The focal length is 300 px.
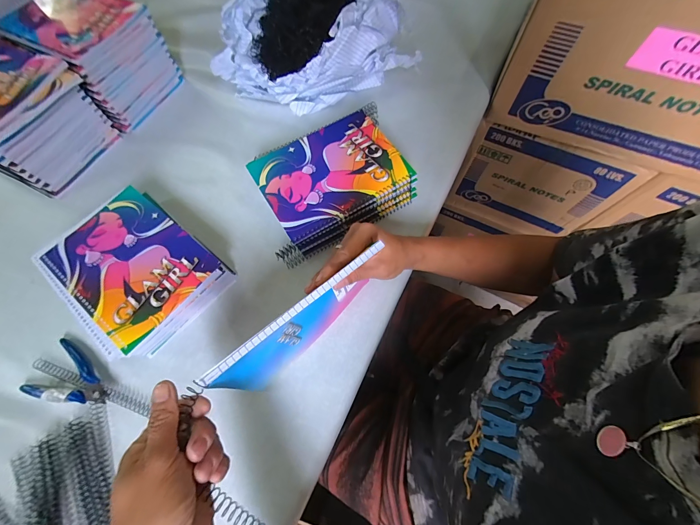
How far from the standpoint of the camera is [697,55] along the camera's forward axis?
0.37m

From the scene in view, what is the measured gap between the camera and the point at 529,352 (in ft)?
0.89

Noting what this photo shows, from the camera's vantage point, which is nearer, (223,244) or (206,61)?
(223,244)

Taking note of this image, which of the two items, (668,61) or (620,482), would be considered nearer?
(620,482)

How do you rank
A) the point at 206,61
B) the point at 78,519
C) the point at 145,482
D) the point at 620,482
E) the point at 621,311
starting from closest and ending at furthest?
the point at 620,482 < the point at 145,482 < the point at 621,311 < the point at 78,519 < the point at 206,61

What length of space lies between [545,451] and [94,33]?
0.76m

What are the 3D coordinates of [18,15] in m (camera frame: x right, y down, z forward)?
(-0.538, -0.400, 0.480)

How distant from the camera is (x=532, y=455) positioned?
203mm

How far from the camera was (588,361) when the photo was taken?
0.715ft

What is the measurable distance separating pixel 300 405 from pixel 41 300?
40.2 centimetres

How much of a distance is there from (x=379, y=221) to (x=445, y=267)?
0.436 ft

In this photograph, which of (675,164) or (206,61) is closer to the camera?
(675,164)

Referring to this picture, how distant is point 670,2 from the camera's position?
347 mm

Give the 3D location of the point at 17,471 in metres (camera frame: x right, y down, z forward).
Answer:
(-0.378, 0.237, 0.336)

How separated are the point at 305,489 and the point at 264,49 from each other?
2.150ft

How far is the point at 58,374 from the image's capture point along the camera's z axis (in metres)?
0.38

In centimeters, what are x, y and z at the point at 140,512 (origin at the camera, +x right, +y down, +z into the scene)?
(-12.9, 15.4, 18.3)

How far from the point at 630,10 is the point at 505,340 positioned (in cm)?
44.1

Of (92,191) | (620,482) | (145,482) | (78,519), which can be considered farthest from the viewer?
(92,191)

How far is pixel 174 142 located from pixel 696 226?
25.81 inches

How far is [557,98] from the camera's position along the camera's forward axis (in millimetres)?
484

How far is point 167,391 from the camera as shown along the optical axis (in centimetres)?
22.8

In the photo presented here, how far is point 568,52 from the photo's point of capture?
1.411 ft
